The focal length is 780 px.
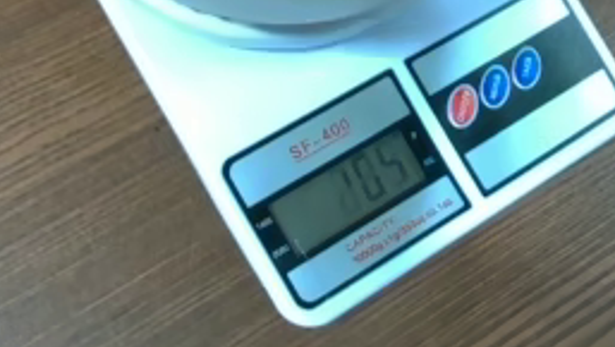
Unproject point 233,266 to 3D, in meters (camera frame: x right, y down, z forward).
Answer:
(-0.025, 0.031, 0.274)

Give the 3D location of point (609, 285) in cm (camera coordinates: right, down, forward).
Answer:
(11.1, 4.2, 28.1)

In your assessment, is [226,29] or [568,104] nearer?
[226,29]

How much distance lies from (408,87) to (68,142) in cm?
11.9

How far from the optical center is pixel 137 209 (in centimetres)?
27.6

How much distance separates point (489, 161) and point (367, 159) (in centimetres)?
4.4

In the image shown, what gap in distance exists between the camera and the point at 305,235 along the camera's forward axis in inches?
10.21

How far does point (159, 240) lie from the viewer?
0.898 feet

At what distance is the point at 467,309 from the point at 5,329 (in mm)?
154

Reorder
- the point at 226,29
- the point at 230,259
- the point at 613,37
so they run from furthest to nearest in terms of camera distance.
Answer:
the point at 613,37 → the point at 230,259 → the point at 226,29

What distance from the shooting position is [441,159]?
0.876ft

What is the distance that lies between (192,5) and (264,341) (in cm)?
11.7

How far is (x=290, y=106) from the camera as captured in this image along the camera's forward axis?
10.36 inches

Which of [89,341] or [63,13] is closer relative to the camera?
[89,341]

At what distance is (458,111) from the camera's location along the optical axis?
26.9 centimetres

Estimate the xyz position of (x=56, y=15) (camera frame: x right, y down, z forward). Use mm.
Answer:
(-90, -58, 287)

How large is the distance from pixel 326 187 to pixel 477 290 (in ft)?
0.221

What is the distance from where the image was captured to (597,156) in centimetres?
29.1

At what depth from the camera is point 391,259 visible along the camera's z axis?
10.29 inches

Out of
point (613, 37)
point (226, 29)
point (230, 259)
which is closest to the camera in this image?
point (226, 29)

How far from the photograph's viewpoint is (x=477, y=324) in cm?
27.5

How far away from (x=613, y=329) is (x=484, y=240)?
0.187 feet

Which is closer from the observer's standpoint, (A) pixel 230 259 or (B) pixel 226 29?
(B) pixel 226 29
